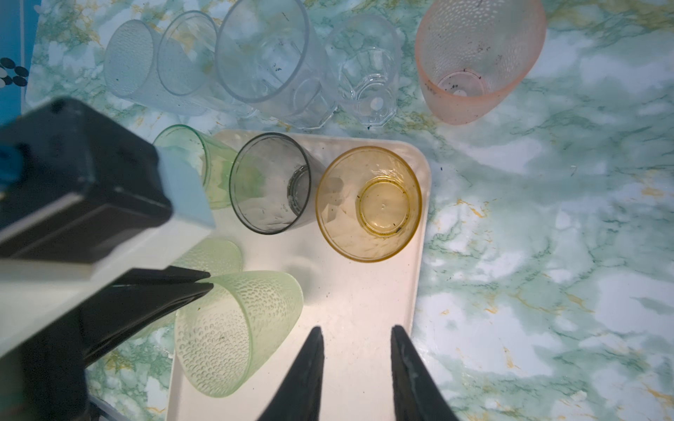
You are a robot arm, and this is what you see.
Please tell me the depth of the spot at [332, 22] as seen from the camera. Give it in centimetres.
26.3 cm
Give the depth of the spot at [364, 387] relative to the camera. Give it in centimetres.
23.1 cm
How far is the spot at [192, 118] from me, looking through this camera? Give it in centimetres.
31.6 cm
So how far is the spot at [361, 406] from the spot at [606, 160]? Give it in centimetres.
29.6 cm
